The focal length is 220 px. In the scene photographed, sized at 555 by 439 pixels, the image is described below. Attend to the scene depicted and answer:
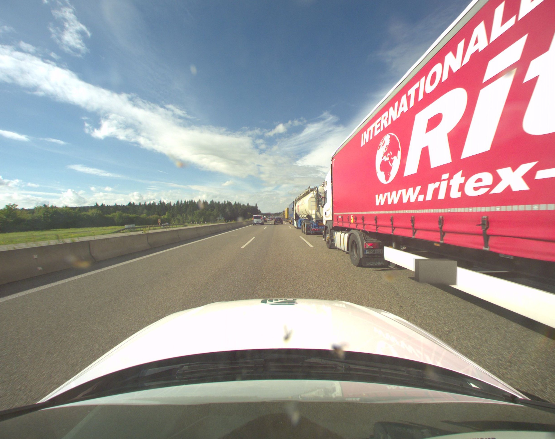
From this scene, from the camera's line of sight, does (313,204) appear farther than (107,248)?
Yes

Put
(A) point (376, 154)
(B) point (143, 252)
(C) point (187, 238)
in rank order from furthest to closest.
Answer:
(C) point (187, 238) > (B) point (143, 252) > (A) point (376, 154)

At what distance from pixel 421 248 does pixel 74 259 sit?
10089 mm

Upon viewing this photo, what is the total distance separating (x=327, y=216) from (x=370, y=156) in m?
5.18

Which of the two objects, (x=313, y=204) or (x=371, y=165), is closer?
(x=371, y=165)

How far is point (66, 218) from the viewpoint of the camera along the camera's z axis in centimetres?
5418

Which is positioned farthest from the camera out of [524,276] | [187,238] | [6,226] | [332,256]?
[6,226]

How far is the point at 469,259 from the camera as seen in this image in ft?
11.1

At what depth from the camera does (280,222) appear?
4372 centimetres

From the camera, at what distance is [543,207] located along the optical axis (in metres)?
1.91

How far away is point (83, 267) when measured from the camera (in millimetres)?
7128

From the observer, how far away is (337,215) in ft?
27.1

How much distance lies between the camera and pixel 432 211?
11.0 ft

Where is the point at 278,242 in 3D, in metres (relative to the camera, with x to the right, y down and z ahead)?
(0.08, 1.35, 13.30)

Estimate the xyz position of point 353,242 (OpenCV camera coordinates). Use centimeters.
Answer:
(238, 71, 687)

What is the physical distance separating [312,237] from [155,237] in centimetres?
1006

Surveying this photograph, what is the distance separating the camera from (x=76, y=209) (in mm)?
54935

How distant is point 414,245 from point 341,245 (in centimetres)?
349

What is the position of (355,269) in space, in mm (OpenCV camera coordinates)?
(2228, 1393, 6274)

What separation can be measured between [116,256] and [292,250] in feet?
24.1

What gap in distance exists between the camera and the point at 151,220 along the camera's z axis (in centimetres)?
6922

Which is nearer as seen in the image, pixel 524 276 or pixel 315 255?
pixel 524 276

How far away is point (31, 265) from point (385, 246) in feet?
30.7
